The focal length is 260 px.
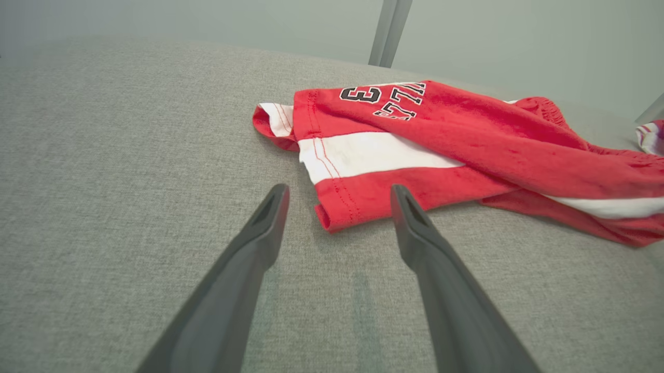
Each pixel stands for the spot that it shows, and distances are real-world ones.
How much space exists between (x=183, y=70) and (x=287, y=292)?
255mm

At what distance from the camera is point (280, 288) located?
0.422 ft

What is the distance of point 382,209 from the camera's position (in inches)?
5.67

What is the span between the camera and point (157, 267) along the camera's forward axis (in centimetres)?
12.5

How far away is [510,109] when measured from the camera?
0.678ft

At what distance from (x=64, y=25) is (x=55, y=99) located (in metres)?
0.615

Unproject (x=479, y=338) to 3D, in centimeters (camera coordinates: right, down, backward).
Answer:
(3.2, 3.5, -5.3)

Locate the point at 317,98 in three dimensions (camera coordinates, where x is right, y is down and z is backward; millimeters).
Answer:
(-12, -62, -201)

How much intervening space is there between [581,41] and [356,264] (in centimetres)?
93.9

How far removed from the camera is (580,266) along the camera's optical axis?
0.546 ft

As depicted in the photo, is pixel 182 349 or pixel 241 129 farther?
pixel 241 129

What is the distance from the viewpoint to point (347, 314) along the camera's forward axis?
0.126 metres

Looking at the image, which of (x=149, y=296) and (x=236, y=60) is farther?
(x=236, y=60)

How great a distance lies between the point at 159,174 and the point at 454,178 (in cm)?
19.3

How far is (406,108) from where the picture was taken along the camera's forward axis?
0.191m

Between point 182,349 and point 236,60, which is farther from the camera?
point 236,60

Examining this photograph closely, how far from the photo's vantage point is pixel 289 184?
17.3 centimetres

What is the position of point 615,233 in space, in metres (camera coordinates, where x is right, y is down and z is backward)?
(0.222, 0.046, -0.187)

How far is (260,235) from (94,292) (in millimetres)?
103

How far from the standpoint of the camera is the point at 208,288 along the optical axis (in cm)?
6.3

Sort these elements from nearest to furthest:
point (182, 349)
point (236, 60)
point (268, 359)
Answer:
point (182, 349) → point (268, 359) → point (236, 60)

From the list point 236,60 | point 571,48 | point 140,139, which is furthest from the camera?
point 571,48

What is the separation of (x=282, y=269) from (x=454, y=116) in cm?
16.7
